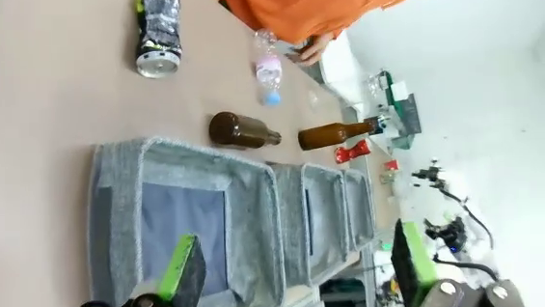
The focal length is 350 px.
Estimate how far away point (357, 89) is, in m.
1.668
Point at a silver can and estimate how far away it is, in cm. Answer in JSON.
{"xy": [160, 28], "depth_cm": 43.6}
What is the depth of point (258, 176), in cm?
53.9
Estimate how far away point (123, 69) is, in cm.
42.6
